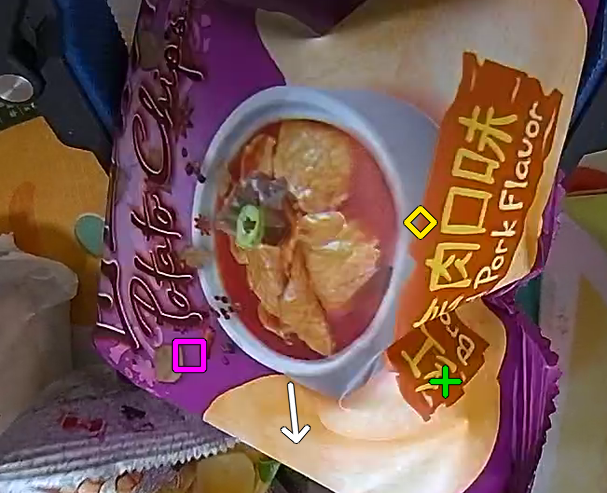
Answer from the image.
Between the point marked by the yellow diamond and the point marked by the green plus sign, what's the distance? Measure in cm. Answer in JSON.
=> {"value_cm": 2.6}
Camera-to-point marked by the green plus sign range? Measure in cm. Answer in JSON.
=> {"value_cm": 8.2}
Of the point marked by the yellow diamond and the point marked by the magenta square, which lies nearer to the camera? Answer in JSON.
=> {"value": "point marked by the yellow diamond"}
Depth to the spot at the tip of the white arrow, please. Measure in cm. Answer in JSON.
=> {"value_cm": 8.9}
